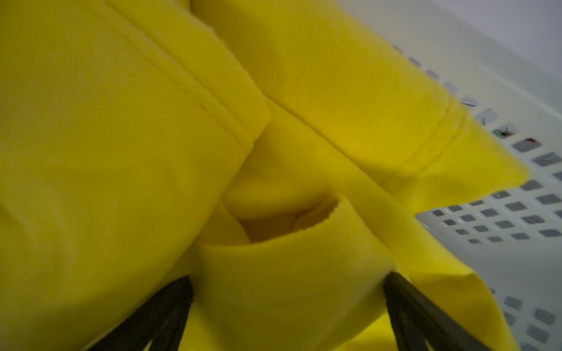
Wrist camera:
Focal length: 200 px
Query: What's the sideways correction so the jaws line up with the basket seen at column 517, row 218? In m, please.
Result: 0.141 right
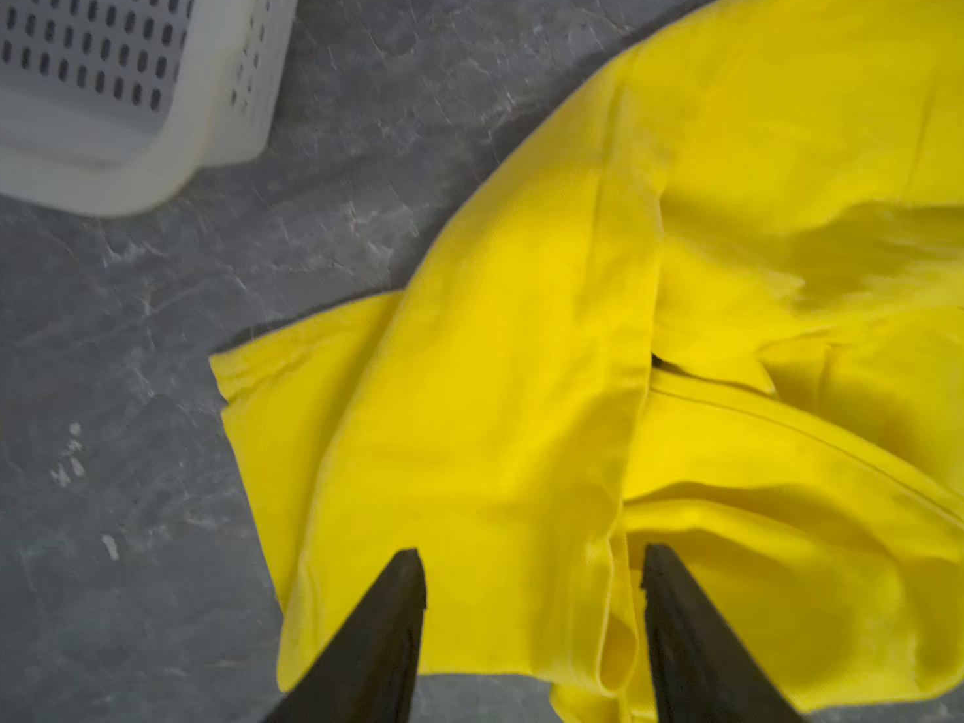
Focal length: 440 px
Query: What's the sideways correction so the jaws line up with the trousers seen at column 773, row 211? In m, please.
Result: 0.147 right
